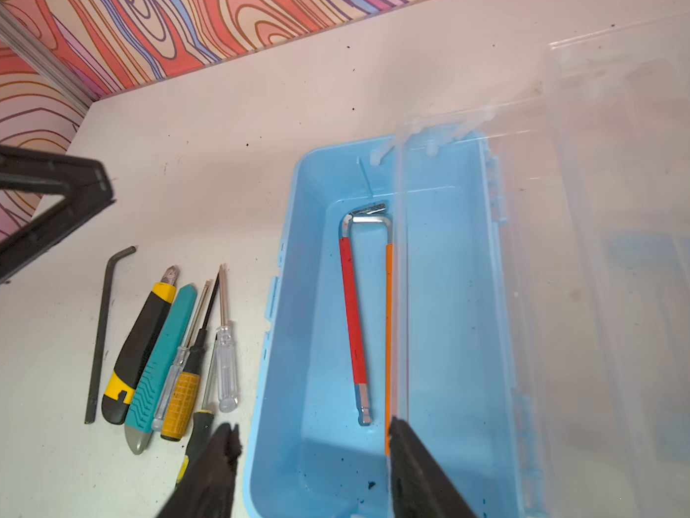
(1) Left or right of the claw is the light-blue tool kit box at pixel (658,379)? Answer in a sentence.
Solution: To line up with the light-blue tool kit box at pixel (658,379), the gripper must shift right.
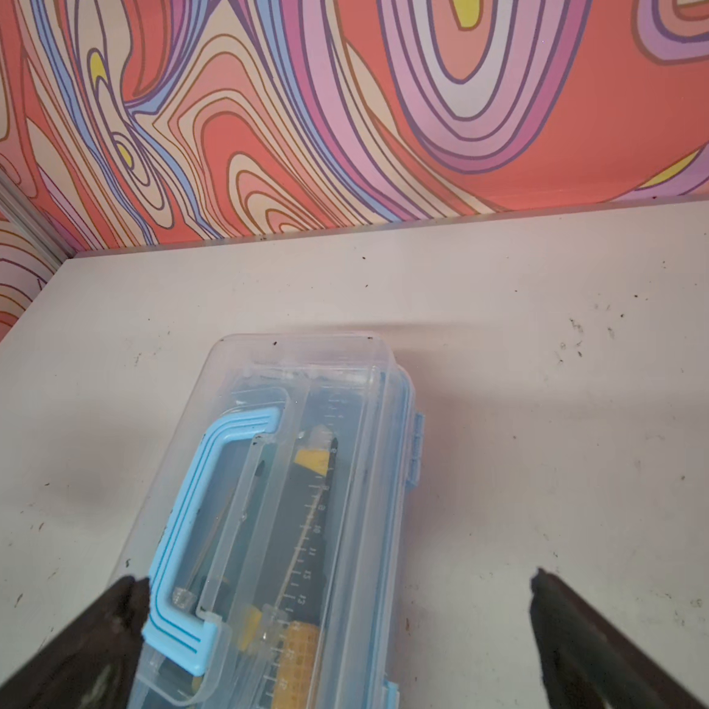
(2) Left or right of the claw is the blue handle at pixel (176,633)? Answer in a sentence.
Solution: To line up with the blue handle at pixel (176,633), the gripper must shift left.
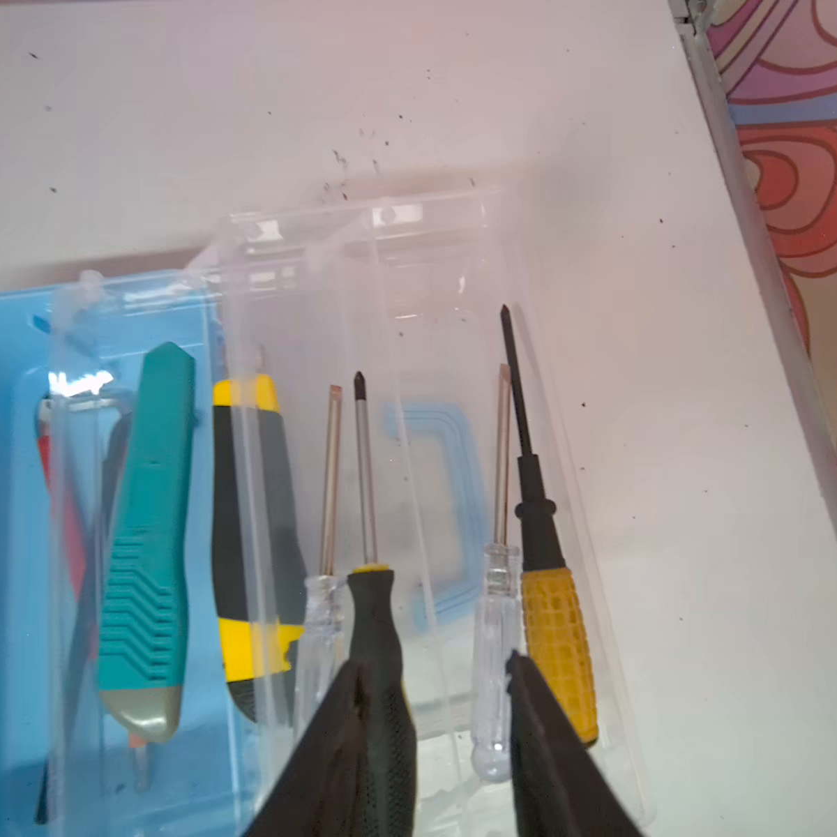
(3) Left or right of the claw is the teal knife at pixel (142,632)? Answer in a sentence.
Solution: To line up with the teal knife at pixel (142,632), the gripper must shift left.
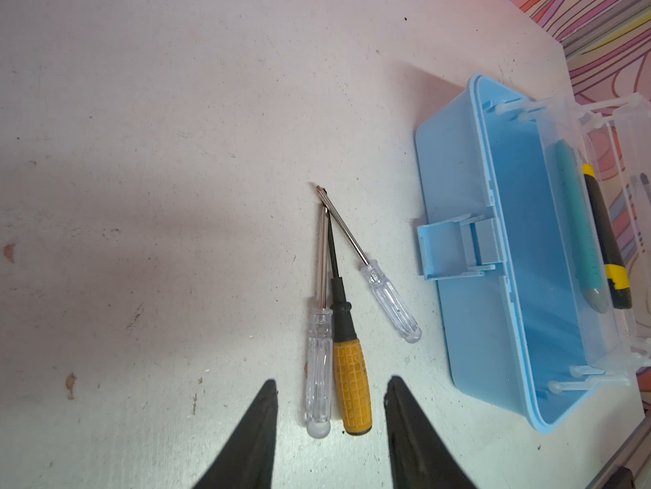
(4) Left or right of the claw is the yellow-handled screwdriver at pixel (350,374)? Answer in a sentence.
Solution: To line up with the yellow-handled screwdriver at pixel (350,374), the gripper must shift right.
